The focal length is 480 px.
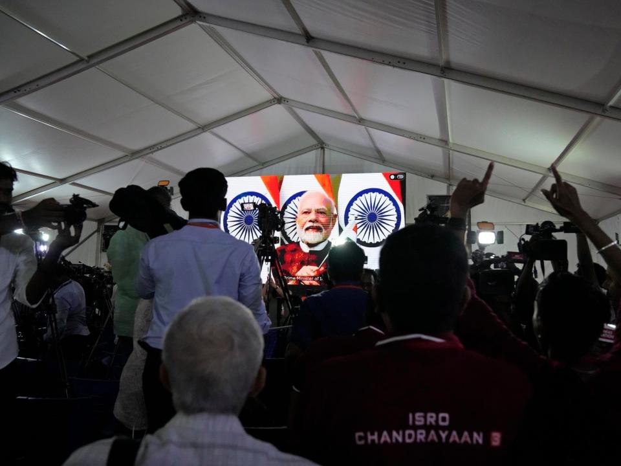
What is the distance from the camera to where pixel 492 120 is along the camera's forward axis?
214 inches

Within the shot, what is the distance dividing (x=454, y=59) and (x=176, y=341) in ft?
14.4

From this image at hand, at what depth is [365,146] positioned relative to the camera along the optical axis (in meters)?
8.92

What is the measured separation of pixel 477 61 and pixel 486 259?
2544 mm

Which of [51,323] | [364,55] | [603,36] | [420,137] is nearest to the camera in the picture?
[51,323]

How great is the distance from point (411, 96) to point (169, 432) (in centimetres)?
547

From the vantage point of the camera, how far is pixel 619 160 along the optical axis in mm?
5133

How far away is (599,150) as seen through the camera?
5.07 metres

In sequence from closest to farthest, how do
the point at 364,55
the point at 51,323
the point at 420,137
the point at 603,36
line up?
the point at 51,323 → the point at 603,36 → the point at 364,55 → the point at 420,137

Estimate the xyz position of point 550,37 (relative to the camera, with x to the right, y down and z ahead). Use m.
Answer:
(1.78, -1.45, 3.55)

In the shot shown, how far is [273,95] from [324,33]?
2.82 meters

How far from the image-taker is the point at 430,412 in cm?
80

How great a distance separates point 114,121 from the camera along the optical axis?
22.9 ft

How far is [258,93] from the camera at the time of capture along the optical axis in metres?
7.49

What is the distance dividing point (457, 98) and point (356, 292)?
3.79 m

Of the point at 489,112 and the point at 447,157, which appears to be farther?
the point at 447,157

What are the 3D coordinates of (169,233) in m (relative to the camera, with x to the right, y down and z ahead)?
(-0.51, 0.00, 1.73)

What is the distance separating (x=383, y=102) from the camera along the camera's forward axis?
6195 mm

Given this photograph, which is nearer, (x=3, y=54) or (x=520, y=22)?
(x=520, y=22)

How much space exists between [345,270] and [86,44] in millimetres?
4748

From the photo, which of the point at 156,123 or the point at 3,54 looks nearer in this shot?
the point at 3,54

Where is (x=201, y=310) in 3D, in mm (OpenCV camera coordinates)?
(-184, 130, 807)

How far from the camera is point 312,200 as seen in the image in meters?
8.23
